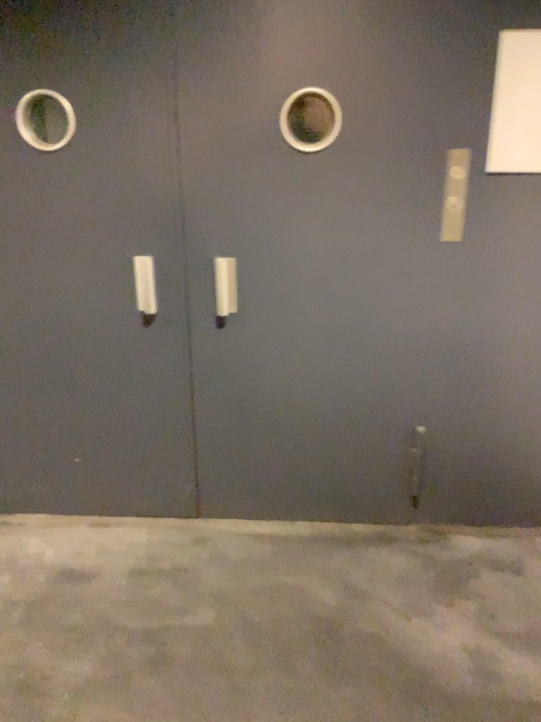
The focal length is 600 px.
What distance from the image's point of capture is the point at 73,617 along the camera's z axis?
201 cm

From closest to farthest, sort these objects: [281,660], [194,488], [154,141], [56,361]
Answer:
[281,660], [154,141], [56,361], [194,488]

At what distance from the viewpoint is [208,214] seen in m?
2.12

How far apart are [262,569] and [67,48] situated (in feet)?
6.26

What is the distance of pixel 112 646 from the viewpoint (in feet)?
6.21

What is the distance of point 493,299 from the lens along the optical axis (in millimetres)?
2178

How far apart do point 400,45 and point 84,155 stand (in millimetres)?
1097

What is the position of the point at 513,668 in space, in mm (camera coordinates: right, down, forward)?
(732, 947, 1819)

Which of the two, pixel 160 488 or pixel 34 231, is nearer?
pixel 34 231

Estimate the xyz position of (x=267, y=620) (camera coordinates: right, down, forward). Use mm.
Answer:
(-5, 878, 1989)

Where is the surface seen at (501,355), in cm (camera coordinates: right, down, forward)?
(86, 1, 225)

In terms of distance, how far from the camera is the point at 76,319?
228 cm

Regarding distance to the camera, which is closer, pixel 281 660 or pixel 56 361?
pixel 281 660

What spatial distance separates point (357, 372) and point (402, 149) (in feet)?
2.66

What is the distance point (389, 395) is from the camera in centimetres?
233

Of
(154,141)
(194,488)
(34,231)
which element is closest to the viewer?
(154,141)

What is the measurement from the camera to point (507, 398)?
2309mm

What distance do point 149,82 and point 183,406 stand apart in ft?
3.83

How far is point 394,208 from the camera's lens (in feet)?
6.84

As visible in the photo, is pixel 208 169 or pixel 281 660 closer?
pixel 281 660

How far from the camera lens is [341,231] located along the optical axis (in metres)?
2.12

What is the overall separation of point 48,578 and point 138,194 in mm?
1409

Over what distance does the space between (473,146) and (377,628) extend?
1.61 metres
